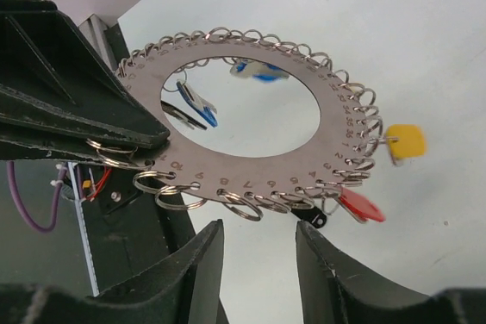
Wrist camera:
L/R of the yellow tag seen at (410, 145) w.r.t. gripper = right
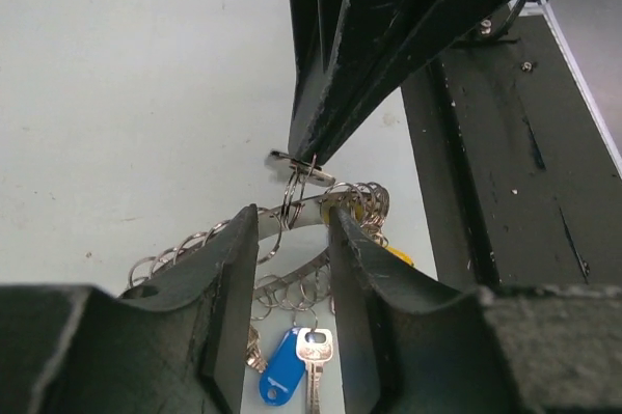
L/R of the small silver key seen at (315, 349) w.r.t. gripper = right
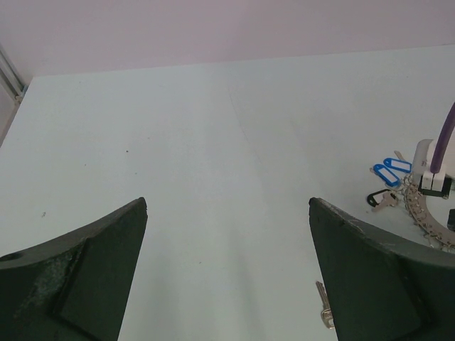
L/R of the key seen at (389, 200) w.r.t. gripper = right
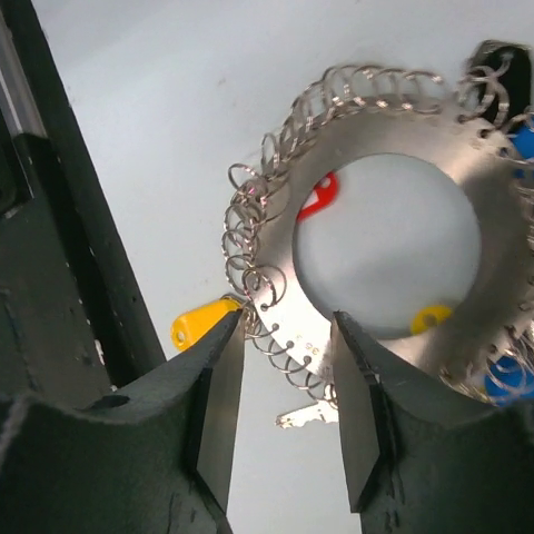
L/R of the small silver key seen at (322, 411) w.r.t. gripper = right
